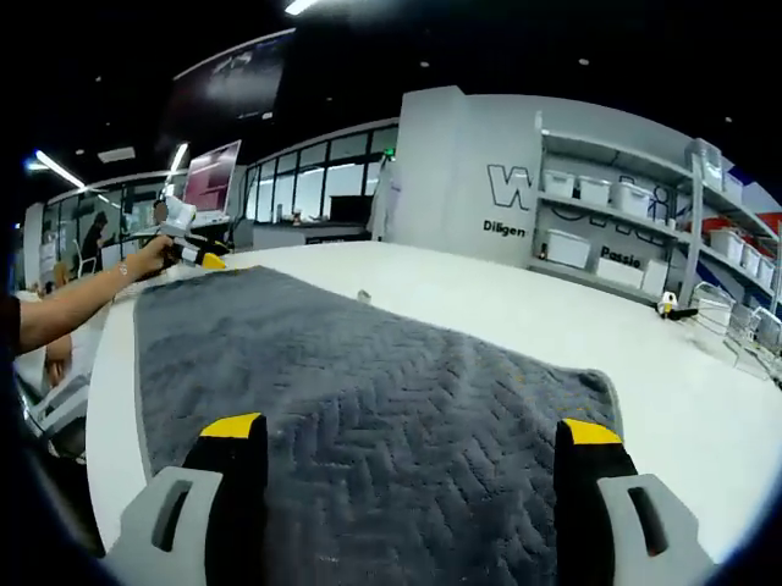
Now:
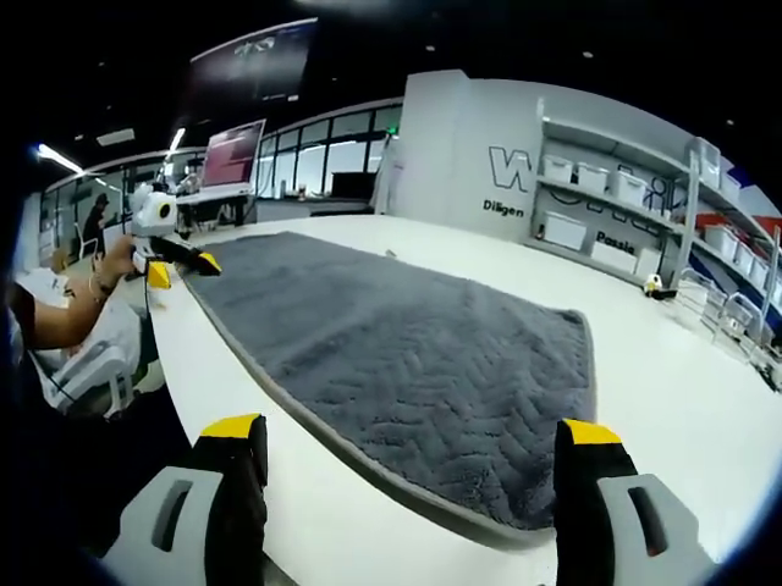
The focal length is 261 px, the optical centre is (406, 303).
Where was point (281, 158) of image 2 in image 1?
[280, 181]
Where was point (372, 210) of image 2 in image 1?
[368, 235]
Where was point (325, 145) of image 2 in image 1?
[324, 168]
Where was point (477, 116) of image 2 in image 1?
[473, 134]
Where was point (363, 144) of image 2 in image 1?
[361, 167]
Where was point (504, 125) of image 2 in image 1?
[501, 141]
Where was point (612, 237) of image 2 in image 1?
[617, 251]
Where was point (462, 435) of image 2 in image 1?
out of view
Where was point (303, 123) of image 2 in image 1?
[301, 146]
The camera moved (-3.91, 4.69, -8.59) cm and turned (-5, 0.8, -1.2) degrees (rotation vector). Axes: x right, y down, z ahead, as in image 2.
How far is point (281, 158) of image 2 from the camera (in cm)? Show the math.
Match in image 1: (280, 181)
Lens distortion: too large to triangulate
Estimated depth ~ 483.9 cm
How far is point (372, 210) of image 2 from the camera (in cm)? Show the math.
Match in image 1: (368, 235)
Lens distortion: small
With the camera's turn undone = (368, 235) rotated by (5, -0.8, 1.2) degrees = (365, 209)
Parallax in x = 365 - 372 = -7 px, too small to triangulate
Estimated depth ~ 287.5 cm
